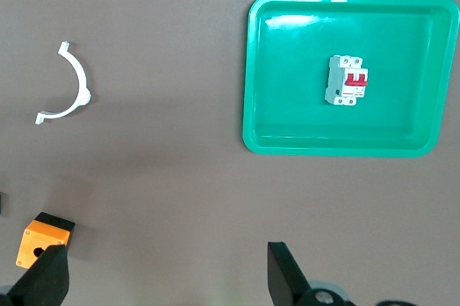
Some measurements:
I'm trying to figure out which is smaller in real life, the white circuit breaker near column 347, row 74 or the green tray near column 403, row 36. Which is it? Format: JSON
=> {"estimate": "white circuit breaker"}
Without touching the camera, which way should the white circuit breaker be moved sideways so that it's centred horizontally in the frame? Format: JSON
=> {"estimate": "left"}
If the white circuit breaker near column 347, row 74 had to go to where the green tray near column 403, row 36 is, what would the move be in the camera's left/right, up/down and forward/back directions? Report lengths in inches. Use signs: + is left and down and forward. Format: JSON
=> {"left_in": -4.6, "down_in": -2.8, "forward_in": 1.9}
